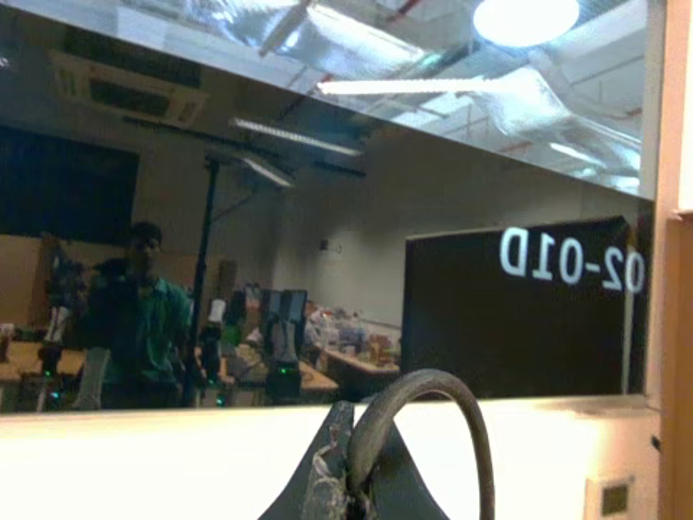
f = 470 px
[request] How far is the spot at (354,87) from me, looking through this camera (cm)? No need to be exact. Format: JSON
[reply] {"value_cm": 69}
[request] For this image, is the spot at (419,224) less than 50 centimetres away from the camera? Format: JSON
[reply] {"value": false}
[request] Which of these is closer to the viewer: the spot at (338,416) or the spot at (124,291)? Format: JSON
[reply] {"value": "spot at (338,416)"}
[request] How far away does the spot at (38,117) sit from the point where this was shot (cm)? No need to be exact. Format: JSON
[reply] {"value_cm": 53}
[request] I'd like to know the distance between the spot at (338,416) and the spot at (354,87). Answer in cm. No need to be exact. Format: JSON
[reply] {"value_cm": 67}
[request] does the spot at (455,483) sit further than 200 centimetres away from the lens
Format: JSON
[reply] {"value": false}
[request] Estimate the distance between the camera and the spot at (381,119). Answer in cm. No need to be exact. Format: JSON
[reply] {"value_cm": 71}
